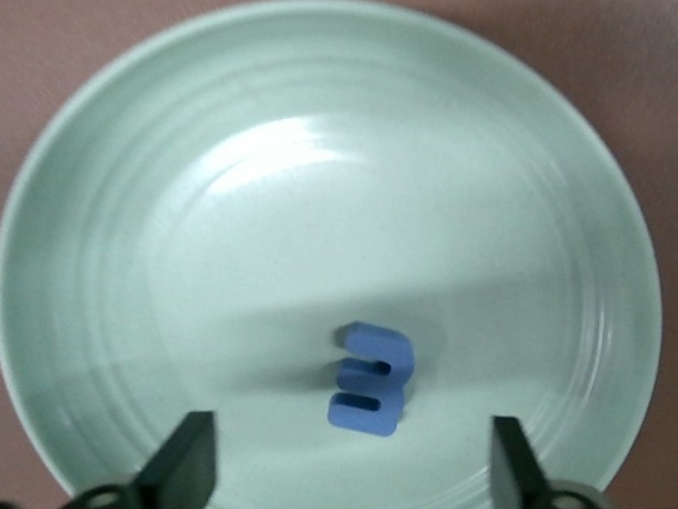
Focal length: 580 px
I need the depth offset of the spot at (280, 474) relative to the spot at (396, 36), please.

Roughly 0.062 metres farther from the camera.

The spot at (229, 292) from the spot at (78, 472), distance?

My estimate is 0.078 metres.

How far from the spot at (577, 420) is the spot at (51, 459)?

~0.172 metres

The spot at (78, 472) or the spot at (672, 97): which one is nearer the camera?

The spot at (672, 97) is nearer the lens.

